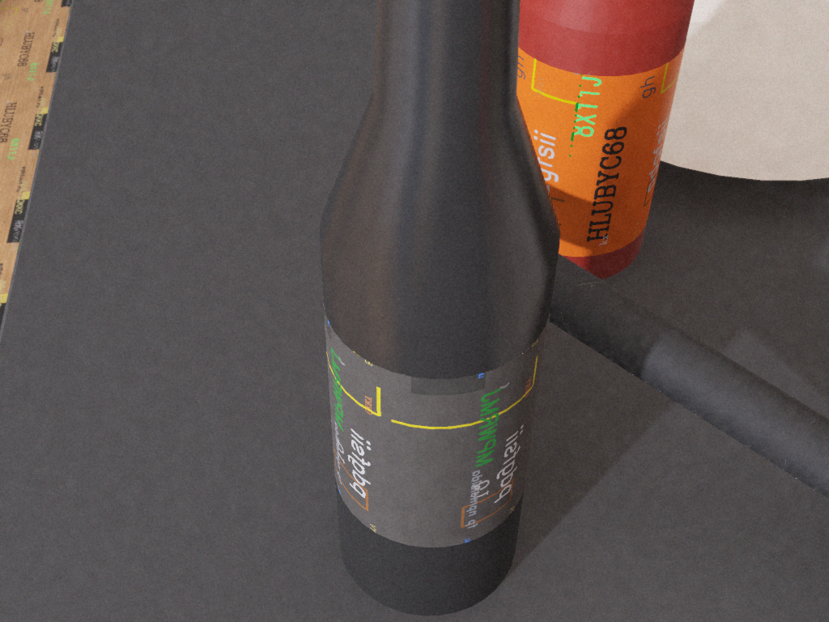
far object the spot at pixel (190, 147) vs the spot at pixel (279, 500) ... The spot at pixel (190, 147).
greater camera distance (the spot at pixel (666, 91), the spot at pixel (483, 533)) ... The spot at pixel (666, 91).
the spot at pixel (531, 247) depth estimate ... 25.0 cm.
